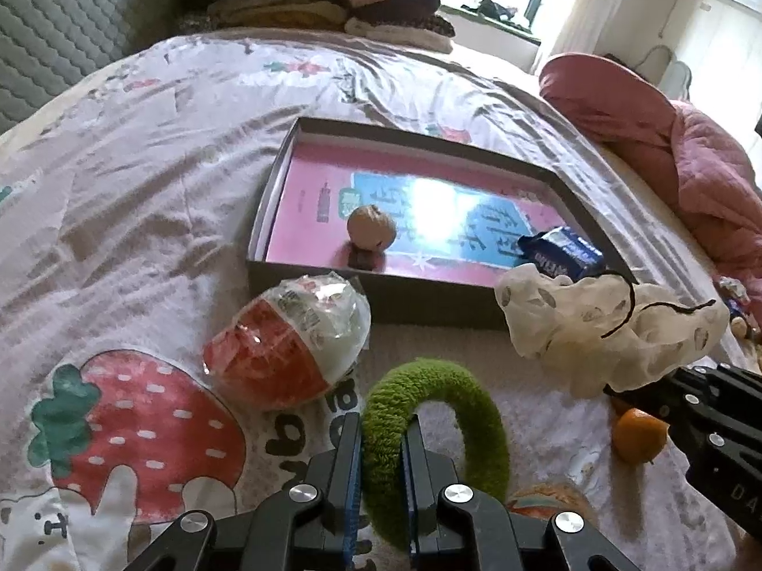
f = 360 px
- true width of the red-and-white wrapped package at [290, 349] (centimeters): 5
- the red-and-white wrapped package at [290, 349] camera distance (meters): 0.13
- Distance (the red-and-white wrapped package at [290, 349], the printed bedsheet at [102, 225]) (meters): 0.20
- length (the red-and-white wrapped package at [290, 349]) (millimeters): 72
